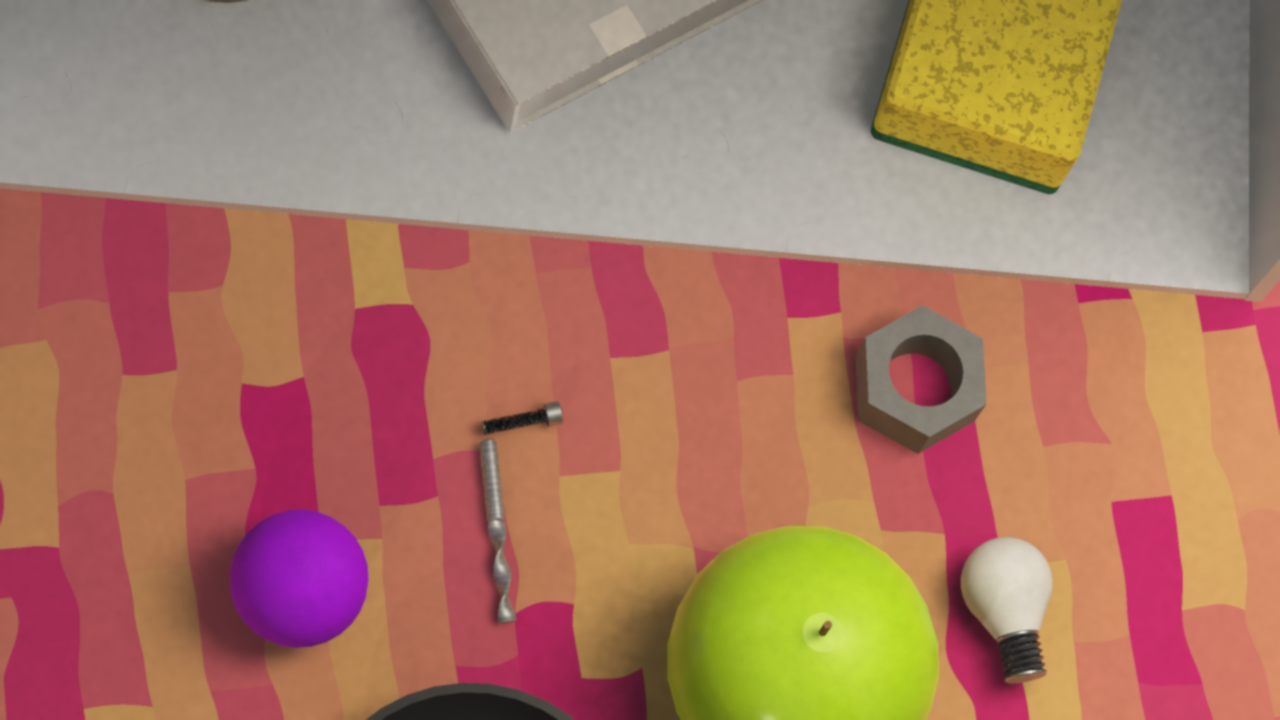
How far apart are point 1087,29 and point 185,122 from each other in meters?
0.296

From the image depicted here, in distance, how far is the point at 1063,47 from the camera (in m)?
1.152

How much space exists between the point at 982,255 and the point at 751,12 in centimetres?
11.3

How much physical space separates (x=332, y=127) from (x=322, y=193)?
23 millimetres

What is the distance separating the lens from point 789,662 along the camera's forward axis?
1.044m

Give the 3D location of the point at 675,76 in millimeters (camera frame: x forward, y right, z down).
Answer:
(1172, 12, -94)

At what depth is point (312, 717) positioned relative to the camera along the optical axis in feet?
3.608

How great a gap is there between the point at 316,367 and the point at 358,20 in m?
0.119

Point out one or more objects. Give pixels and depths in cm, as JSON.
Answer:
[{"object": "nut", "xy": [937, 346], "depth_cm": 114.6}]

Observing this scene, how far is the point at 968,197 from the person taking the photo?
1.171 m

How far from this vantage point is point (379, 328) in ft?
3.741

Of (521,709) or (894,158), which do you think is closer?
(521,709)

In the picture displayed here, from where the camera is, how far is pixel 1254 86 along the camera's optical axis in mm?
1187

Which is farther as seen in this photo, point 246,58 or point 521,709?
point 246,58

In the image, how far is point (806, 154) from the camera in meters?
1.169

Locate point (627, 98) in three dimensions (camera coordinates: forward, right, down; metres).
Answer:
(1.168, -0.004, -0.087)

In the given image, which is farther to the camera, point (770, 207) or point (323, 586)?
point (770, 207)

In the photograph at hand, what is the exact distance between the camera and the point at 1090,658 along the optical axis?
1133 mm
